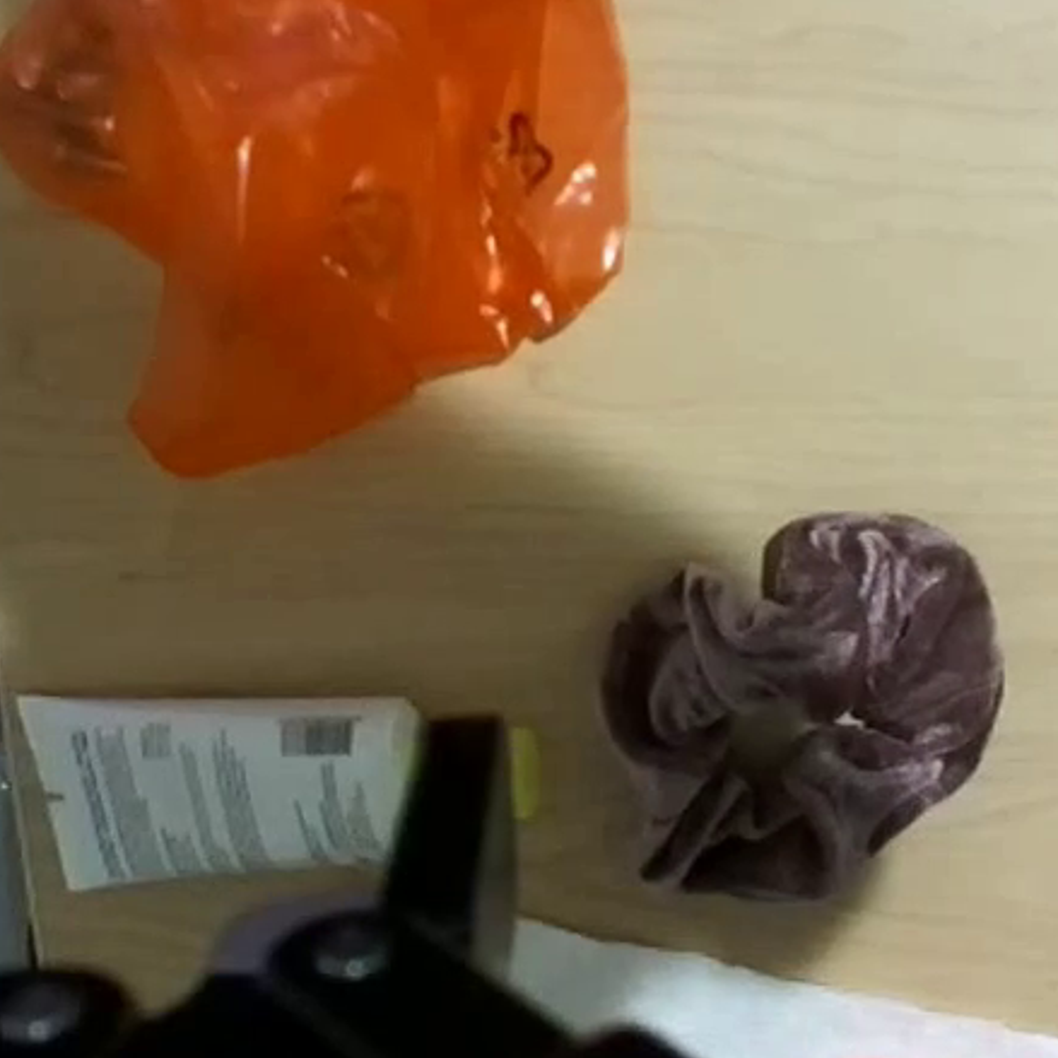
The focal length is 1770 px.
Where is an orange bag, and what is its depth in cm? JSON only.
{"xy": [345, 150], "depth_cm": 34.9}
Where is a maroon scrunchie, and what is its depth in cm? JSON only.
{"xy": [803, 707], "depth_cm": 38.0}
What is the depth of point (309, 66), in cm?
33.8
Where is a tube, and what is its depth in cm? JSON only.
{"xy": [227, 791], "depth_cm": 41.8}
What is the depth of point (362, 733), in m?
0.41
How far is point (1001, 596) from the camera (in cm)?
41.0
